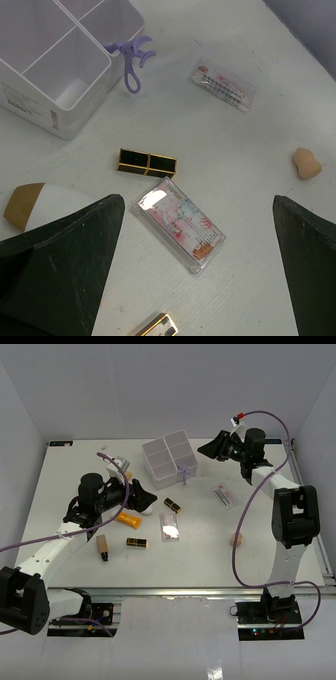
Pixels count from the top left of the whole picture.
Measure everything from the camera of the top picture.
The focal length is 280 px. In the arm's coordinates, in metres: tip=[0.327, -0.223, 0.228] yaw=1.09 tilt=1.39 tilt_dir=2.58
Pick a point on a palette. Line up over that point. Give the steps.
Palette: at (178, 224)
Going straight down, the gripper lands at: (131, 263)
Error right in the image ~ 0.050 m
Error up in the image ~ 0.049 m
Image right, in the arm's axes = (cos(yaw), sin(yaw)) = (cos(1.09), sin(1.09)) = (0.462, 0.887)
Image up, in the arm's axes = (-sin(yaw), cos(yaw)) = (-0.887, 0.462)
Move = error right * image right + error up * image up = 0.050 * (0.462, 0.887) + 0.049 * (-0.887, 0.462) = (-0.020, 0.067) m
Target = tip + move = (0.327, -0.223) + (-0.020, 0.067) = (0.307, -0.156) m
Distance to move = sqrt((-0.020)**2 + 0.067**2) = 0.070 m
Lined up already (within 0.02 m)? 0.070 >= 0.02, so no
